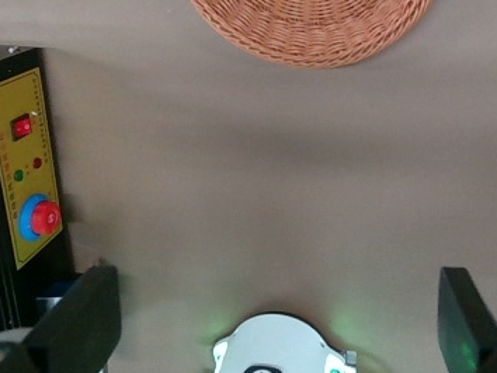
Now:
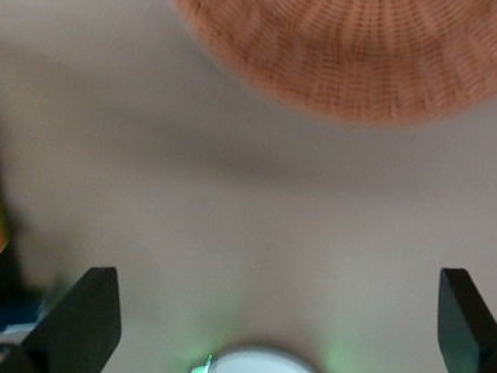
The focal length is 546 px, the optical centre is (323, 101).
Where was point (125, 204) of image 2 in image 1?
[156, 179]
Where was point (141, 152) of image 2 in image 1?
[167, 130]
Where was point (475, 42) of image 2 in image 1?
[391, 1]
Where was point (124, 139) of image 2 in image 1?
[154, 121]
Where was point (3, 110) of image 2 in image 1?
[65, 108]
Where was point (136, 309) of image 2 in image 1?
[167, 285]
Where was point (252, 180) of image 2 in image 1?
[251, 143]
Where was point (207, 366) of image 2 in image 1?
[228, 336]
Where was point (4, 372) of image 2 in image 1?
on the gripper
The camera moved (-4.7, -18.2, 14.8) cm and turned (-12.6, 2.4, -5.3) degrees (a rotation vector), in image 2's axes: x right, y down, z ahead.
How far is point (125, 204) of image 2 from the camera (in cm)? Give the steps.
In image 1: (156, 179)
Lens distortion: small
Corrected for the turn = (156, 179) rotated by (12.6, -2.4, 5.3) degrees = (130, 42)
Shift in y = 42 − 204 = -162 px
Pixels from centre = 42 − 101 = -59 px
Depth = (focal length × move down − pixels from centre × move ahead) / shift = (546 × (-18.2) − (-59) × 14.8) / (-162) = (-9937.2 − (-873.2)) / (-162) = -9064 / (-162) = 56.0 cm
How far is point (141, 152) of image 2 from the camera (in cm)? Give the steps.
In image 1: (167, 130)
Lens distortion: small
Corrected for the turn = (167, 130) rotated by (12.6, -2.4, 5.3) degrees = (143, -7)
Shift in y = -7 − 152 = -159 px
Pixels from centre = -7 − 101 = -108 px
Depth = (focal length × move down − pixels from centre × move ahead) / shift = (546 × (-18.2) − (-108) × 14.8) / (-159) = (-9937.2 − (-1598.4)) / (-159) = -8338.8 / (-159) = 52.4 cm
